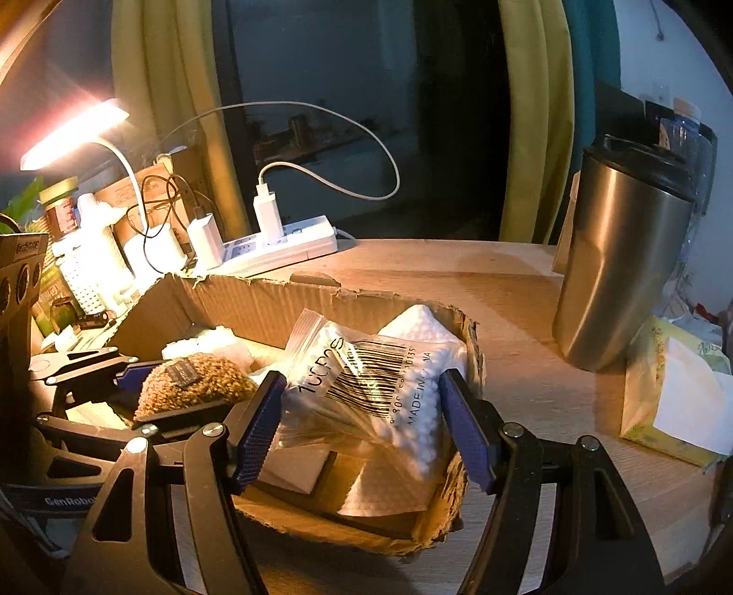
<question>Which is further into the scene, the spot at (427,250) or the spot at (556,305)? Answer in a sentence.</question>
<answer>My answer is the spot at (427,250).</answer>
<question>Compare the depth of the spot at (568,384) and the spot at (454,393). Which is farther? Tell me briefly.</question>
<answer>Probably the spot at (568,384).</answer>
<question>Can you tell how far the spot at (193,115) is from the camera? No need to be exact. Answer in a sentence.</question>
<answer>I'd estimate 35 cm.</answer>
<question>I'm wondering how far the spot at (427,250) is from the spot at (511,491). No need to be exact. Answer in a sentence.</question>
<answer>It's about 31 cm.</answer>
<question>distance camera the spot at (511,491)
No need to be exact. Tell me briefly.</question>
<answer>5 cm or so.</answer>
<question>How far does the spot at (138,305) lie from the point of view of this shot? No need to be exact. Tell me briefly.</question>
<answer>Somewhere near 20 cm.</answer>
